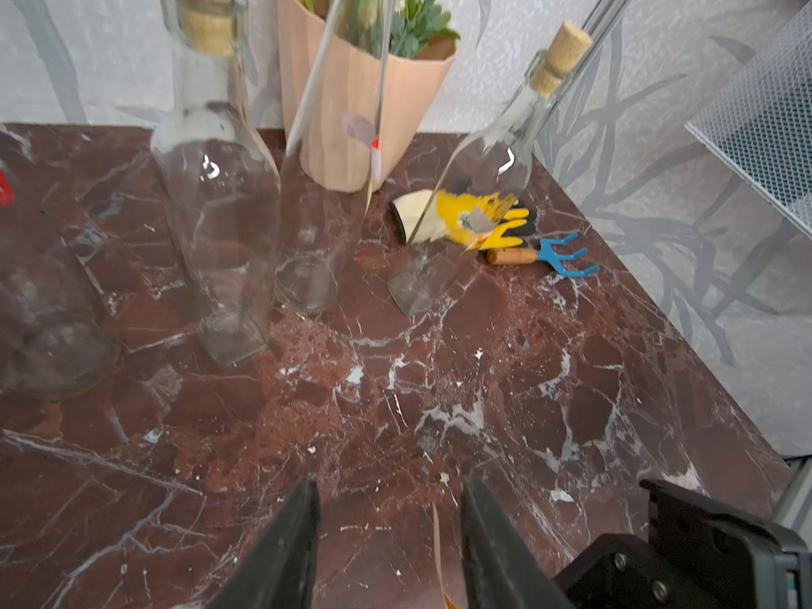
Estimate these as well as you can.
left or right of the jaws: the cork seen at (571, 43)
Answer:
right
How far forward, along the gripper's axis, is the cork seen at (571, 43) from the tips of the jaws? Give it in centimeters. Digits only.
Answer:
19.2
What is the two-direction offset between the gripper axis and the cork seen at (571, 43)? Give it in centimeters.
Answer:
11.2 right, 12.7 up
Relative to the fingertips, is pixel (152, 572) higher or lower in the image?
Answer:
lower
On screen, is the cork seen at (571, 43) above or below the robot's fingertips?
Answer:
above
